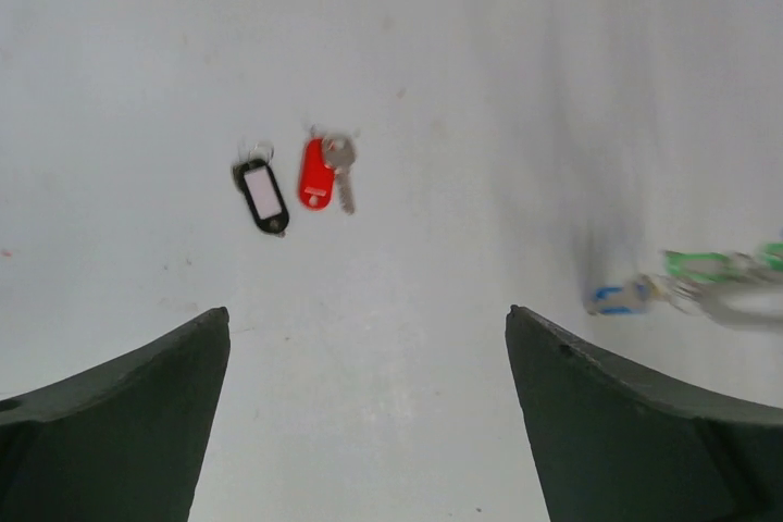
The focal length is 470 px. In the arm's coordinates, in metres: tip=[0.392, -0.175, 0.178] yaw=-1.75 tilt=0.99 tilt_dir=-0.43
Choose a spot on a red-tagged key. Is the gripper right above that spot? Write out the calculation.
Red-tagged key: pixel (317, 178)
Going straight down, the gripper lands at: (282, 309)
Error right in the picture ~ 0.021 m
Error up in the picture ~ 0.085 m
Picture right, in the arm's axes = (cos(yaw), sin(yaw)) = (cos(-1.75), sin(-1.75)) = (-0.178, -0.984)
Picture up, in the arm's axes = (-sin(yaw), cos(yaw)) = (0.984, -0.178)
Move = error right * picture right + error up * picture up = 0.021 * (-0.178, -0.984) + 0.085 * (0.984, -0.178) = (0.080, -0.036) m
Target = tip + move = (0.392, -0.175) + (0.080, -0.036) = (0.472, -0.211) m
Distance to move = sqrt(0.080**2 + (-0.036)**2) = 0.088 m
Lined up (within 0.02 m)? 0.088 >= 0.02, so no
